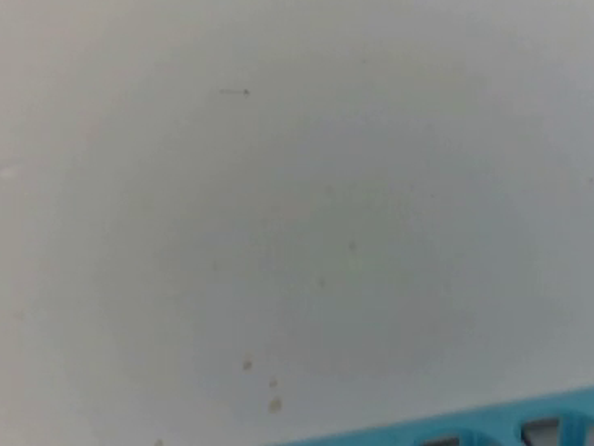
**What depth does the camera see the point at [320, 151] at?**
31.9 centimeters

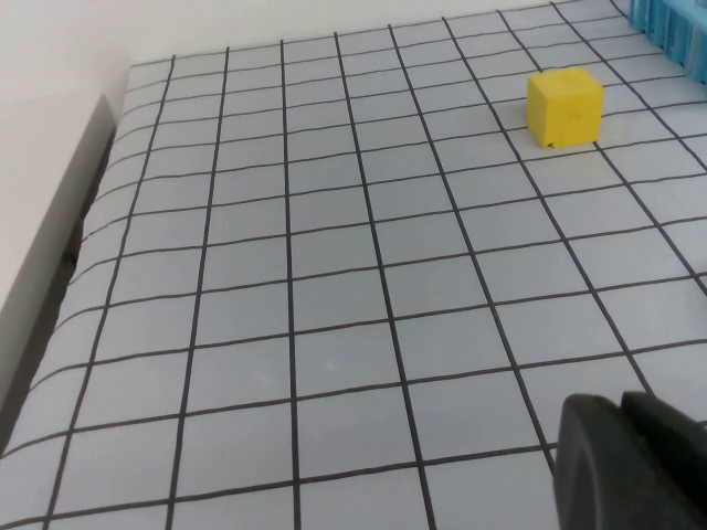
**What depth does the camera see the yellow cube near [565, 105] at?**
43.4 centimeters

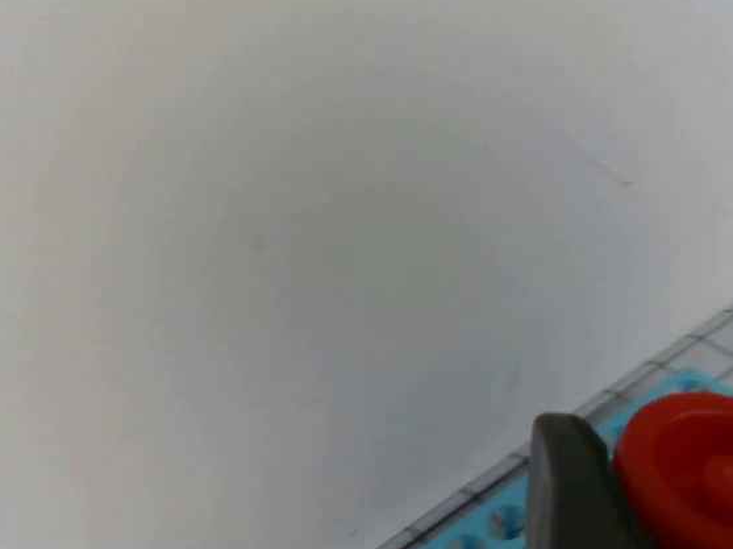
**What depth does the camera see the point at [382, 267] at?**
45.4 centimeters

